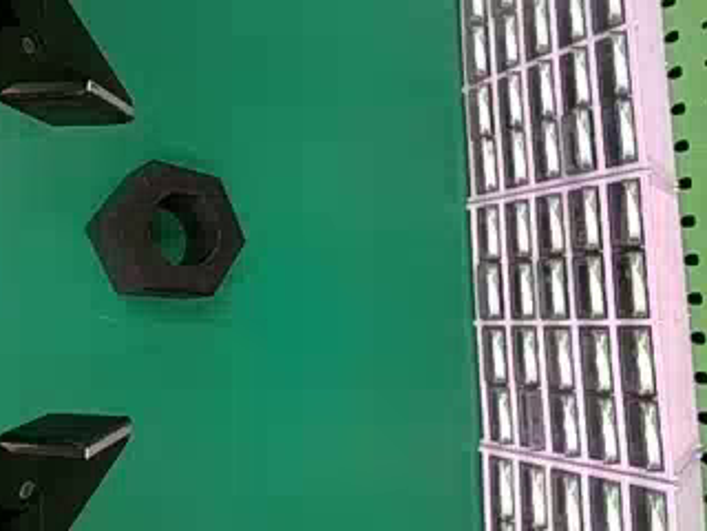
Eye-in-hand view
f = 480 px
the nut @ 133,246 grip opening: 9.8 cm
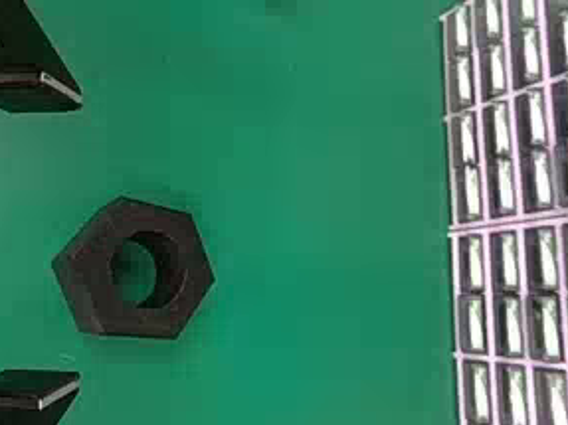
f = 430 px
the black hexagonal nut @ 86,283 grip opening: 9.9 cm
